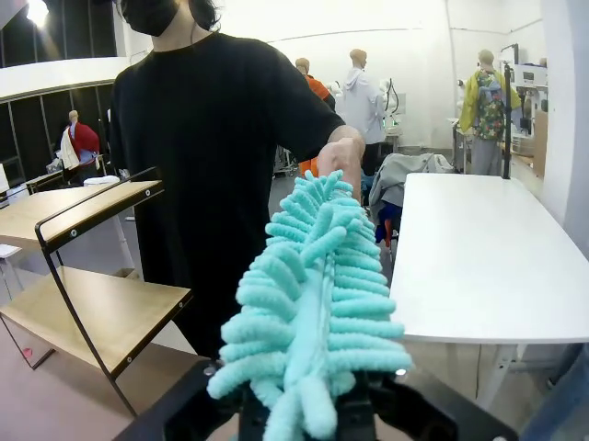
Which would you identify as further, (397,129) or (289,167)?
(289,167)

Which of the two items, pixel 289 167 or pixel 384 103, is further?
pixel 289 167

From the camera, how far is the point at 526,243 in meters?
0.801

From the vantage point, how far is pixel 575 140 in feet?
3.033

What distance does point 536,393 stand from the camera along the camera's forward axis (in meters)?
1.073

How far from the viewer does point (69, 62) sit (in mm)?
4682

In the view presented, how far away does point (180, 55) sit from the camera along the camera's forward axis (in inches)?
20.74

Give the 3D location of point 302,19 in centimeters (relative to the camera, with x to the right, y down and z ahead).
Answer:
(12.0, -339.7, 464.6)

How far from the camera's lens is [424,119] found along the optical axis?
5.190 meters

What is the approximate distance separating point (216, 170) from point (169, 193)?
0.361 ft

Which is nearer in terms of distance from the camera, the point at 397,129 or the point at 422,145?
the point at 397,129

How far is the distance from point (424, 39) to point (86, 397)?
6.000 m

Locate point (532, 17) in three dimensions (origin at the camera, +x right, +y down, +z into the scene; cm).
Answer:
(354.1, -314.8, 325.1)

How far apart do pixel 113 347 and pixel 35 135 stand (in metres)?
6.564

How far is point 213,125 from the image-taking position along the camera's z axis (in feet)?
1.814

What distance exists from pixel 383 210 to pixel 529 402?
1.615 m

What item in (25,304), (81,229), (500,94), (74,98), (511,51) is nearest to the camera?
(81,229)

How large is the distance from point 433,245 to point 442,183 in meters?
0.610

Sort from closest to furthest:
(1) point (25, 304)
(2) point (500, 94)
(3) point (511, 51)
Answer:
1. (1) point (25, 304)
2. (2) point (500, 94)
3. (3) point (511, 51)

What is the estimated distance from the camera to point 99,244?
3.338 m

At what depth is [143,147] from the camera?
0.593 meters

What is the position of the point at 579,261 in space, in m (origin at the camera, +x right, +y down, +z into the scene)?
(0.791, 0.091, 0.673)

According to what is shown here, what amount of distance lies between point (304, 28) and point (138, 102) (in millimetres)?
5143
